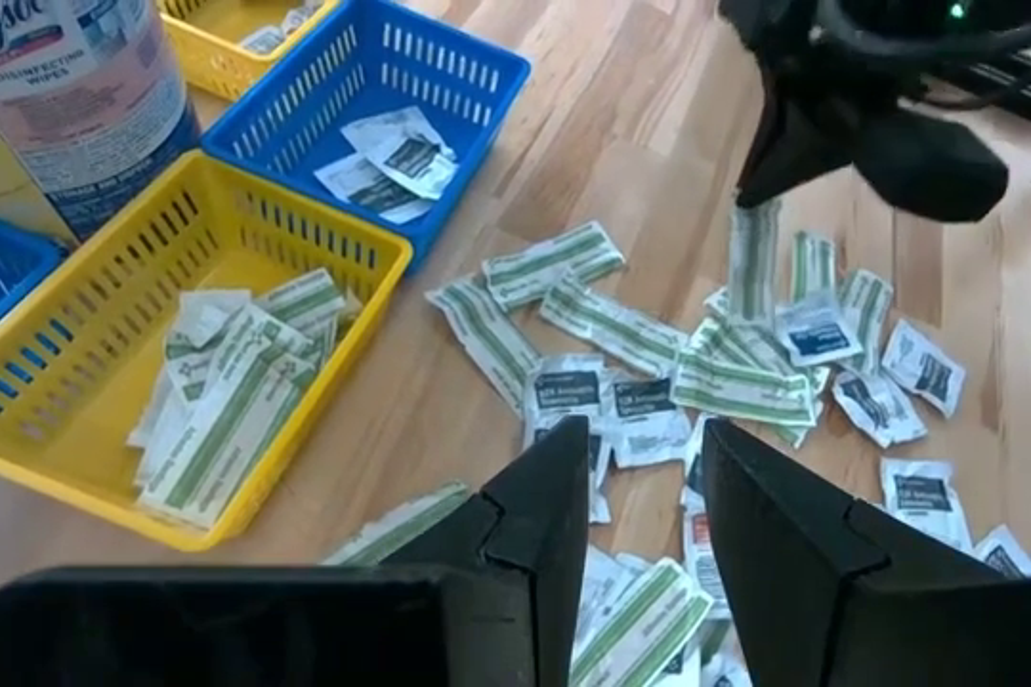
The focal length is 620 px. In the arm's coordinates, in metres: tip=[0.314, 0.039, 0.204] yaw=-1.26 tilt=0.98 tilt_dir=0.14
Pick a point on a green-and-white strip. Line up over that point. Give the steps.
Green-and-white strip: at (581, 254)
Spot straight below the gripper: (507, 644)
Gap right in the picture ~ 0.024 m
Gap up in the picture ~ 0.216 m
Picture right, in the arm's axes = (cos(yaw), sin(yaw)) = (cos(-1.26), sin(-1.26)) = (0.306, -0.952)
Picture up, in the arm's axes = (-sin(yaw), cos(yaw)) = (0.952, 0.306)
Move = gap right * picture right + gap up * picture up = 0.024 * (0.306, -0.952) + 0.216 * (0.952, 0.306) = (0.213, 0.043) m
New position = tip + move = (0.314, 0.039) + (0.213, 0.043) = (0.527, 0.082) m
Distance to move = sqrt(0.213**2 + 0.043**2) = 0.217 m
Lined up before the move (within 0.02 m)? 0.217 >= 0.02, so no
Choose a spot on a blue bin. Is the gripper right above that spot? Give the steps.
Blue bin: at (382, 60)
Spot straight below the gripper: (507, 644)
Gap right in the picture ~ -0.113 m
Gap up in the picture ~ 0.323 m
Picture right, in the arm's axes = (cos(yaw), sin(yaw)) = (cos(-1.26), sin(-1.26)) = (0.306, -0.952)
Picture up, in the arm's axes = (-sin(yaw), cos(yaw)) = (0.952, 0.306)
Move = gap right * picture right + gap up * picture up = -0.113 * (0.306, -0.952) + 0.323 * (0.952, 0.306) = (0.273, 0.206) m
New position = tip + move = (0.314, 0.039) + (0.273, 0.206) = (0.587, 0.245) m
Distance to move = sqrt(0.273**2 + 0.206**2) = 0.342 m
Lined up (within 0.02 m)? 0.342 >= 0.02, so no
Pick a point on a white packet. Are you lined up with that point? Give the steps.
White packet: at (917, 363)
Spot straight below the gripper: (507, 644)
Gap right in the picture ~ 0.249 m
Gap up in the picture ~ 0.174 m
Picture right, in the arm's axes = (cos(yaw), sin(yaw)) = (cos(-1.26), sin(-1.26)) = (0.306, -0.952)
Picture up, in the arm's axes = (-sin(yaw), cos(yaw)) = (0.952, 0.306)
Move = gap right * picture right + gap up * picture up = 0.249 * (0.306, -0.952) + 0.174 * (0.952, 0.306) = (0.242, -0.184) m
New position = tip + move = (0.314, 0.039) + (0.242, -0.184) = (0.556, -0.145) m
Distance to move = sqrt(0.242**2 + (-0.184)**2) = 0.304 m
Lined up (within 0.02 m)? 0.304 >= 0.02, so no
